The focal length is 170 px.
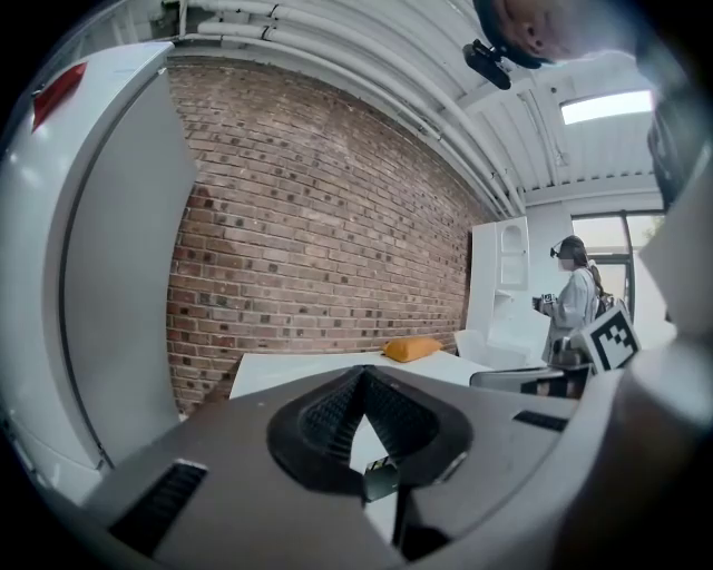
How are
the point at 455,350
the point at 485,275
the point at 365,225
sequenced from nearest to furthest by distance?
1. the point at 365,225
2. the point at 485,275
3. the point at 455,350

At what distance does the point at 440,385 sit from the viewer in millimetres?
76

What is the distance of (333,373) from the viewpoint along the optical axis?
9.9 cm

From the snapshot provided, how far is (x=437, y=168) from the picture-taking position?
1.328 m

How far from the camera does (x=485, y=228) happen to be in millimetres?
1382

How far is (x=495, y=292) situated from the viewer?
49.92 inches

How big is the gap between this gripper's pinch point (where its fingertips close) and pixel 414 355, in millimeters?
846

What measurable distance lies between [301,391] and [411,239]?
119.7cm

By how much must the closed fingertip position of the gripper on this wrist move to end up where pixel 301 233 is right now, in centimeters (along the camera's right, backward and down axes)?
(-28.4, -66.2, -30.1)

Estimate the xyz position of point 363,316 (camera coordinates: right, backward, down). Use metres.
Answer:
(0.030, -0.959, 0.187)

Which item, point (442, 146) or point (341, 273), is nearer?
point (341, 273)

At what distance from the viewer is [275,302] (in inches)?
28.50

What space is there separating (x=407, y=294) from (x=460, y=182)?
1.526m

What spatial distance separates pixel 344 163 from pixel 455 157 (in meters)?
1.254

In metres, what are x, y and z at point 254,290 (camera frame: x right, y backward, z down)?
(-0.460, -0.678, 0.025)

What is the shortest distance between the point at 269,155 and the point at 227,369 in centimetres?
105.2

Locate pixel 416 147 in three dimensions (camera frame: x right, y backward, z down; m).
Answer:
(0.502, -1.188, -1.197)

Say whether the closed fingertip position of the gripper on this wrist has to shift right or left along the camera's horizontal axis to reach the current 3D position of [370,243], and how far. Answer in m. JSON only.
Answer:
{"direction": "right", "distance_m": 0.062}

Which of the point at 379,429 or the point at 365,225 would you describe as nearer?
the point at 379,429

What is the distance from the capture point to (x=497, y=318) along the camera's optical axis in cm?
174.5

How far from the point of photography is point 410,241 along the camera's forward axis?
1134mm

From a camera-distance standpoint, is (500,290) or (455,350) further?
(455,350)

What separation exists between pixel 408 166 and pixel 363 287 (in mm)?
1023

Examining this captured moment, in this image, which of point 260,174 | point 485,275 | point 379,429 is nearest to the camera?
point 379,429

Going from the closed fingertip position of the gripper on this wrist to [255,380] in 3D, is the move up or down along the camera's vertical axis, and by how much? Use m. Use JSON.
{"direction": "down", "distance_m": 0.280}

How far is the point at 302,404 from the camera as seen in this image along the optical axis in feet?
0.209

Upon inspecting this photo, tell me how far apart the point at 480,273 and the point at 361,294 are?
1.234 metres
